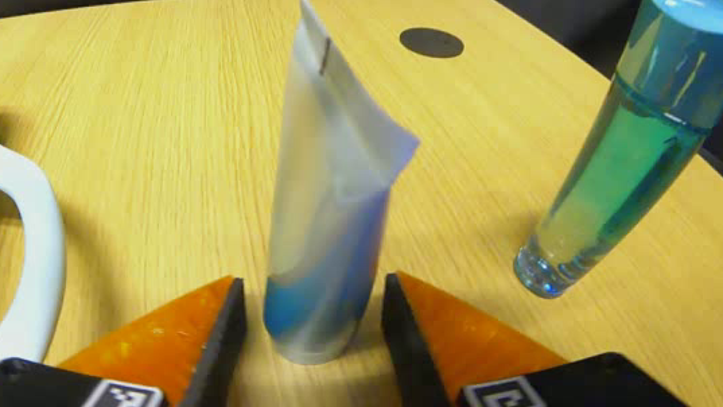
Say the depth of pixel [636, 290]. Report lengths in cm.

That's 18.3cm.

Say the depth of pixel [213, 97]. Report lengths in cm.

That's 23.8cm.

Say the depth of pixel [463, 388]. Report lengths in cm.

That's 8.0cm.

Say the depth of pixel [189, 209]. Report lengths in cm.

That's 18.4cm.

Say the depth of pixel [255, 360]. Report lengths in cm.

That's 14.5cm.

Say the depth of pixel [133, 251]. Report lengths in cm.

That's 16.6cm.

